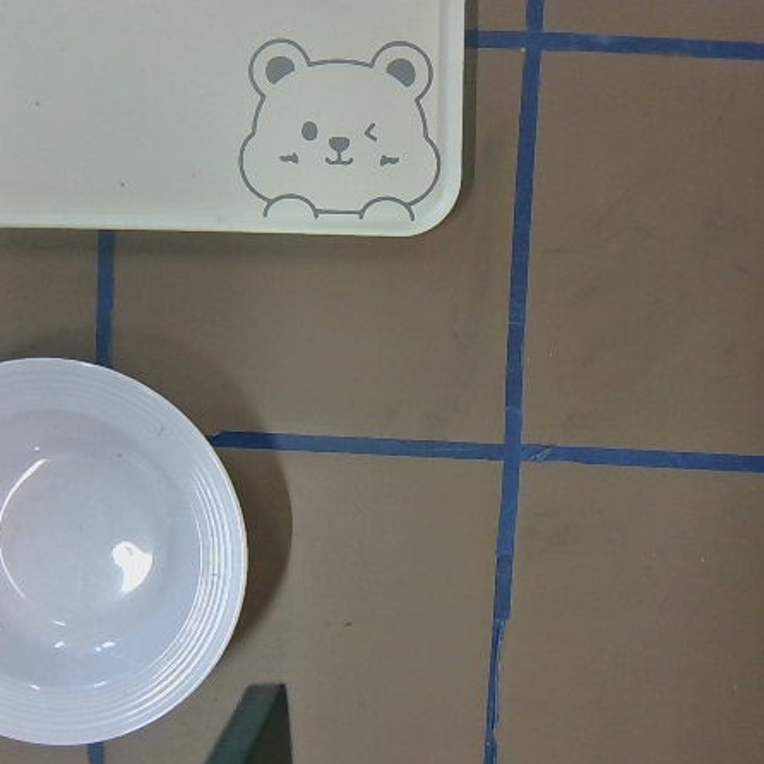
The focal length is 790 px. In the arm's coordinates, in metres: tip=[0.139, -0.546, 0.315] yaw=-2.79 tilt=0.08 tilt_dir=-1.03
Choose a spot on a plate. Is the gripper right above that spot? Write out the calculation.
Plate: at (81, 540)
Going straight down, the gripper lands at: (498, 500)
Error right in the image ≈ -0.252 m
Error up in the image ≈ -0.019 m
Image right, in the arm's axes = (cos(yaw), sin(yaw)) = (cos(-2.79), sin(-2.79)) = (-0.939, -0.344)
Image up, in the arm's axes = (-sin(yaw), cos(yaw)) = (0.344, -0.939)
Move = error right × image right + error up × image up = -0.252 × (-0.939, -0.344) + (-0.019) × (0.344, -0.939) = (0.230, 0.105) m
Goal = tip + move = (0.139, -0.546) + (0.230, 0.105) = (0.369, -0.441) m
Distance to move = √(0.230² + 0.105²) = 0.253 m
Lined up (within 0.02 m)? 0.253 ≥ 0.02, so no
